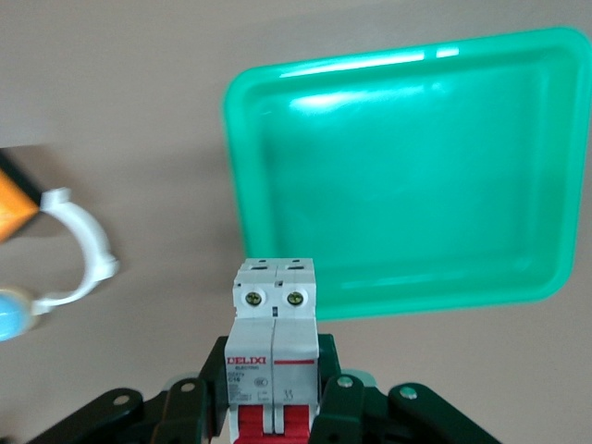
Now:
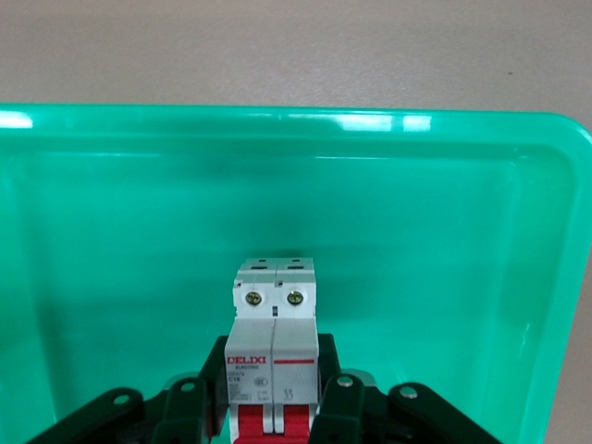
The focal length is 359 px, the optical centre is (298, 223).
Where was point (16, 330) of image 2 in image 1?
[263, 199]
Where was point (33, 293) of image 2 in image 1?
[268, 179]
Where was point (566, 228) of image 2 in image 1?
[577, 92]
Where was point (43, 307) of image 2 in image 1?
[272, 187]
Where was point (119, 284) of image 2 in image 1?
[316, 167]
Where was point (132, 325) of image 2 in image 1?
[323, 192]
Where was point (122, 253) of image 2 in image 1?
[318, 148]
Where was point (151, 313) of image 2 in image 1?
[334, 183]
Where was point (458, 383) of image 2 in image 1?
[521, 209]
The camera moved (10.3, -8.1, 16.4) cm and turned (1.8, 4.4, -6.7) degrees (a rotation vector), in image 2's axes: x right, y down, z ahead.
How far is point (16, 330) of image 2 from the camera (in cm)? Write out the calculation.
Same point in image 1: (263, 199)
Lens distortion: small
Without the rotation = (263, 199) rotated by (-1.8, -4.4, 6.7) degrees = (237, 205)
Shift in x = 237 - 16 = 221 px
Pixels from centre = 237 - 298 = -61 px
Depth = (focal length * move right - pixels from centre * move ahead) / shift = (359 * 10.3 - (-61) * 16.4) / 221 = (3697.7 - (-1000.4)) / 221 = 4698.1 / 221 = 21.3 cm
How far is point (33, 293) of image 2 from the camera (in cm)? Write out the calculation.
Same point in image 1: (268, 179)
Lens distortion: small
Without the rotation = (268, 179) rotated by (-1.8, -4.4, 6.7) degrees = (245, 185)
Shift in x = 245 - 33 = 212 px
Pixels from centre = 245 - 298 = -53 px
Depth = (focal length * move right - pixels from centre * move ahead) / shift = (359 * 10.3 - (-53) * 16.4) / 212 = (3697.7 - (-869.2)) / 212 = 4566.9 / 212 = 21.5 cm
